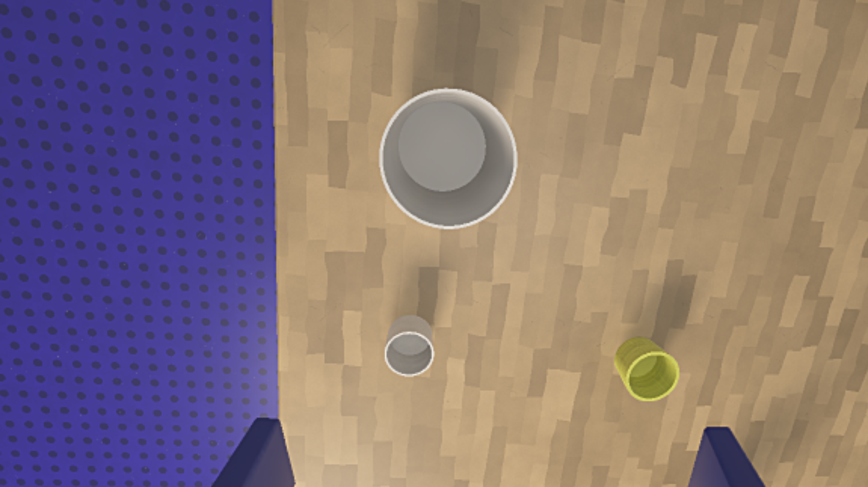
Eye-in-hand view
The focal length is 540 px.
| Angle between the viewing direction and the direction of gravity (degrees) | 14 |
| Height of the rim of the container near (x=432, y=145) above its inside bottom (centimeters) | 10.6 |
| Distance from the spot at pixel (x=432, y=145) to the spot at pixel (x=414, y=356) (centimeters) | 18.7 |
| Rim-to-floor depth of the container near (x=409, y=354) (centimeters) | 3.7 |
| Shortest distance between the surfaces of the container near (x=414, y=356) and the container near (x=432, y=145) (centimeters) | 10.8 |
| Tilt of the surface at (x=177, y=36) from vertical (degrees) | 90 |
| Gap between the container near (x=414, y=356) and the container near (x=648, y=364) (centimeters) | 17.2 |
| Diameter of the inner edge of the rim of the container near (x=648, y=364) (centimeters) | 4.4 |
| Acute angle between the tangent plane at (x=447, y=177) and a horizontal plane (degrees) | 0 |
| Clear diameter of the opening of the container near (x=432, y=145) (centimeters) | 8.1 |
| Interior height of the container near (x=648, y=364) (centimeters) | 3.6 |
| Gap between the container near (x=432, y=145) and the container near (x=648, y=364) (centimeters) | 20.5 |
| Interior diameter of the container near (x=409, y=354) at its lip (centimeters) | 3.8 |
